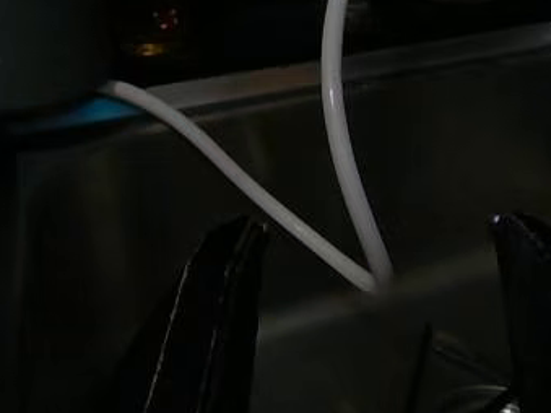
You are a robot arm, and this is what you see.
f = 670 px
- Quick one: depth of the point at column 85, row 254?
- 0.384 m.
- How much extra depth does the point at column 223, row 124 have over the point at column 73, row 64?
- 0.056 m.
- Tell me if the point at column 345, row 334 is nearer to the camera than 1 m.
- Yes.
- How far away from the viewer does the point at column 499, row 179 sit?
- 0.523 m.
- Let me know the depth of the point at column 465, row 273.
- 0.547 m.
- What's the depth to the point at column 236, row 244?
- 0.094 m.
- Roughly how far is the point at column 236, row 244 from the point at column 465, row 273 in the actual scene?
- 0.483 m.
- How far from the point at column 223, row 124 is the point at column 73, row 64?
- 0.100 m.
